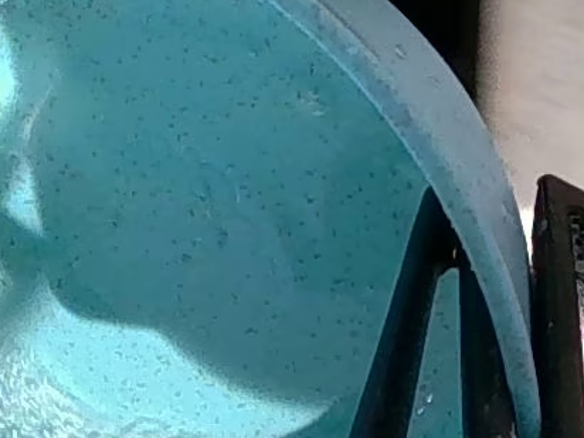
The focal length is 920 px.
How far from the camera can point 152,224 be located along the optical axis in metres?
0.18

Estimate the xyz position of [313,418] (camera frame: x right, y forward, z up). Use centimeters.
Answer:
(0.5, 18.1, -3.9)

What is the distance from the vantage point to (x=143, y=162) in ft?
0.59

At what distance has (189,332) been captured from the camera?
0.19m

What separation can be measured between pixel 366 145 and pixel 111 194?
5.4 centimetres

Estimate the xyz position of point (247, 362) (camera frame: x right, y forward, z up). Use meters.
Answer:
(-0.008, 0.184, -0.028)

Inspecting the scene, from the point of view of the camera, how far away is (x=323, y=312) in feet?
0.57

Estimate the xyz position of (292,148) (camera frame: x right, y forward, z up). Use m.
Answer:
(0.001, 0.167, 0.013)

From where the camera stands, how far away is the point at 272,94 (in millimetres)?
164

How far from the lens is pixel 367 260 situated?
0.17m

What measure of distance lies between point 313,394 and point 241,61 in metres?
0.07

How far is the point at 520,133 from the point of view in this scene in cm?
17.9

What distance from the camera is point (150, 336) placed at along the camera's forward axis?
0.19 meters

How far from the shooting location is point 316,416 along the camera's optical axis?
0.18m
